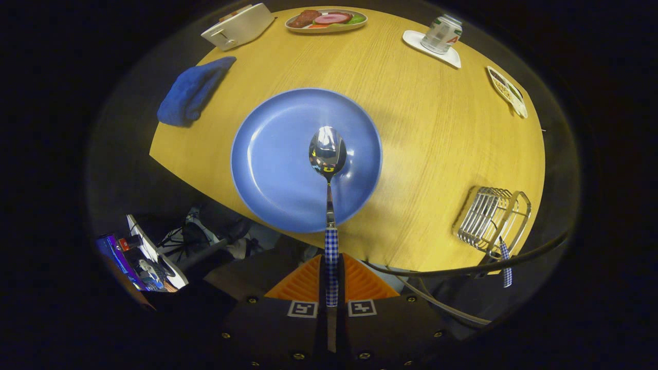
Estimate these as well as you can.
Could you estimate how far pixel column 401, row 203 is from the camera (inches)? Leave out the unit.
9
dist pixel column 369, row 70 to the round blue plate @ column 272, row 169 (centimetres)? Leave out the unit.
25
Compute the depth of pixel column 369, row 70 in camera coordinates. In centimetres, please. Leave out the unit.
20
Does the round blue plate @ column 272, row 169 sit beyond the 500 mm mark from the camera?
no
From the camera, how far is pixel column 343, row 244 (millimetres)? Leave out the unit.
242
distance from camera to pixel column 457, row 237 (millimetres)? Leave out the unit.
202
